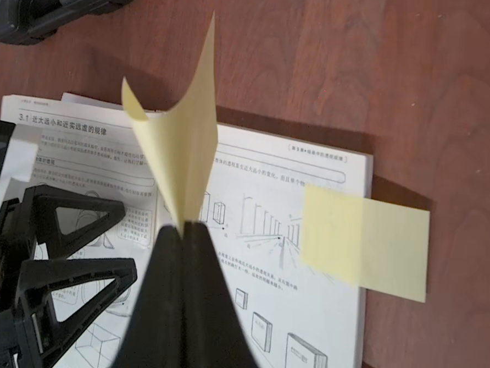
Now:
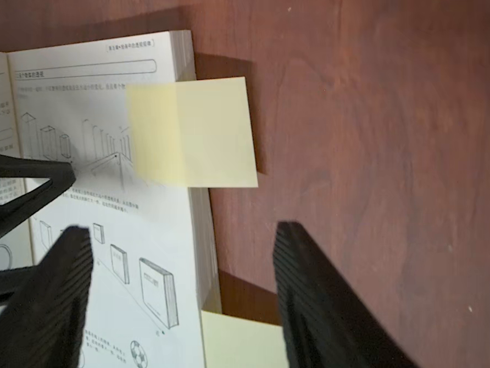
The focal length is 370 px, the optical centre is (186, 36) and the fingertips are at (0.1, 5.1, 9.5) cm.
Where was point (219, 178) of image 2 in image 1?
[390, 286]
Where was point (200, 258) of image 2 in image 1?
[357, 349]
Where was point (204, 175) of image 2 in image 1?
[377, 280]
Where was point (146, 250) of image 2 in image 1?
[298, 328]
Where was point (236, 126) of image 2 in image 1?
[415, 249]
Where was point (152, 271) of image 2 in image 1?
[302, 348]
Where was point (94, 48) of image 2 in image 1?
[274, 142]
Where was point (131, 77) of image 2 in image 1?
[313, 179]
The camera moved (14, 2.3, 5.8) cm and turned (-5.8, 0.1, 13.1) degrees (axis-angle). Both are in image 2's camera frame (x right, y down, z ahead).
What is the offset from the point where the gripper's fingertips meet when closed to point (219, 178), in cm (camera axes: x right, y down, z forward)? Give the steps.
In image 1: (390, 286)
Lens distortion: small
With the camera's turn undone = (390, 286) rotated by (5.8, -0.1, -13.1) degrees = (423, 186)
Shift in x = 423 - 219 = 204 px
Pixels from centre = 423 - 186 = 237 px
Depth = (focal length · move right - pixels from centre · move ahead) / shift = (370 · 14 - 237 · 5.8) / 204 = (5180 - 1374.6) / 204 = 3805.4 / 204 = 18.7 cm
Right of the camera ≈ 1.7 cm
Down from the camera ≈ 6.7 cm
Offset = (right, down, depth) - fingertips = (1.7, 6.7, 18.7) - (0.1, 5.1, 9.5) = (1.6, 1.6, 9.2) cm
Would closing now pinch that exact spot? no
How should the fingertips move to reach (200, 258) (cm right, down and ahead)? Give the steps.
In image 1: (357, 349)
Lens distortion: small
With the camera's turn undone = (357, 349) rotated by (5.8, -0.1, -13.1) degrees = (402, 248)
Shift in x = 402 - 200 = 202 px
Pixels from centre = 402 - 186 = 216 px
Depth = (focal length · move right - pixels from centre · move ahead) / shift = (370 · 14 - 216 · 5.8) / 202 = (5180 - 1252.8) / 202 = 3927.2 / 202 = 19.4 cm
Right of the camera ≈ 0.7 cm
Down from the camera ≈ 10.8 cm
Offset = (right, down, depth) - fingertips = (0.7, 10.8, 19.4) - (0.1, 5.1, 9.5) = (0.6, 5.7, 9.9) cm
Would closing now pinch that exact spot? no
